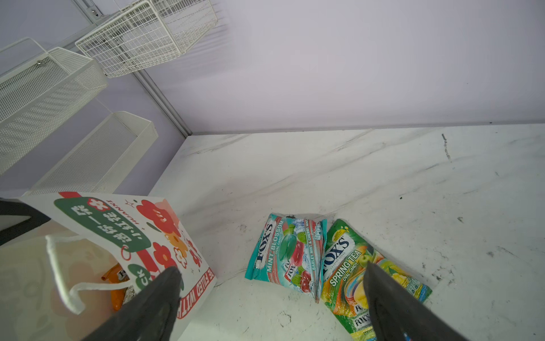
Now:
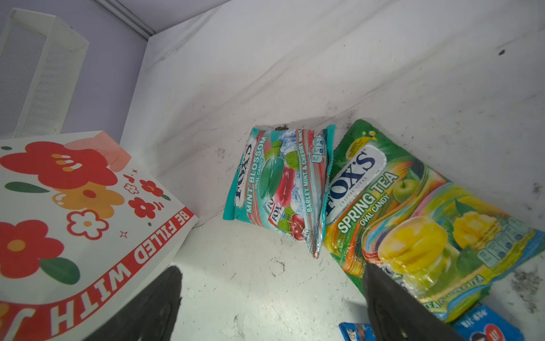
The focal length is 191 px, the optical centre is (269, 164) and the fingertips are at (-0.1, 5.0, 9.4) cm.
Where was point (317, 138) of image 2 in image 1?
[317, 225]
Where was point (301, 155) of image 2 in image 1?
[307, 234]
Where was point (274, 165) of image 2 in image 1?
[290, 239]
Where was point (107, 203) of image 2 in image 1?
[183, 247]
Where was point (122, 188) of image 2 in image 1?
[184, 240]
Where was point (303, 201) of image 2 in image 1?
[310, 263]
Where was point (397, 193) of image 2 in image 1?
[361, 262]
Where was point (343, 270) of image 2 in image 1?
[334, 314]
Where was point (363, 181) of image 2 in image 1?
[343, 254]
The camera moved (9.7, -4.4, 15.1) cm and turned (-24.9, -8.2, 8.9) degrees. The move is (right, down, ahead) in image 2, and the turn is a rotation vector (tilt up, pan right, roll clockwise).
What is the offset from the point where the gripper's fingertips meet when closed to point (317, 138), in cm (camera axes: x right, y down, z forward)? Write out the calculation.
Same point in image 1: (317, 225)
Lens distortion: small
Without the rotation = (317, 225) rotated by (24.9, 8.2, -8.9) degrees = (348, 131)
Disparity in x = 348 − 317 = 31 px
Pixels from centre = 348 − 269 = 79 px
Depth = (focal length × move right − pixels from centre × move ahead) ÷ disparity = (191 × 9.7 − 79 × 15.1) ÷ 31 = (1852.7 − 1192.9) ÷ 31 = 659.8 ÷ 31 = 21.3 cm
Right of the camera ≈ 5.4 cm
Down from the camera ≈ -2.7 cm
From the fingertips = (right, down, depth) − fingertips = (5.4, -2.7, 21.3) − (-0.1, 5.0, 9.4) = (5.5, -7.7, 11.9) cm
Would the fingertips close on that exact spot? no
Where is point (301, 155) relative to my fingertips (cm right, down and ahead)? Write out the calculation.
Same point in image 1: (307, 234)
Lens distortion: small
Without the rotation = (307, 234) rotated by (24.9, 8.2, -8.9) degrees = (338, 141)
Disparity in x = 338 − 301 = 37 px
Pixels from centre = 338 − 269 = 69 px
Depth = (focal length × move right − pixels from centre × move ahead) ÷ disparity = (191 × 9.7 − 69 × 15.1) ÷ 37 = (1852.7 − 1041.9) ÷ 37 = 810.8 ÷ 37 = 21.9 cm
Right of the camera = (x − centre x) × depth ÷ focal length = (301 − 269) × 21.9 ÷ 191 = 3.7 cm
Down from the camera = (y − centre y) × depth ÷ focal length = (155 − 164) × 21.9 ÷ 191 = -1.0 cm
From the fingertips = (right, down, depth) − fingertips = (3.7, -1.0, 21.9) − (-0.1, 5.0, 9.4) = (3.8, -6.0, 12.5) cm
Would the fingertips close on that exact spot? no
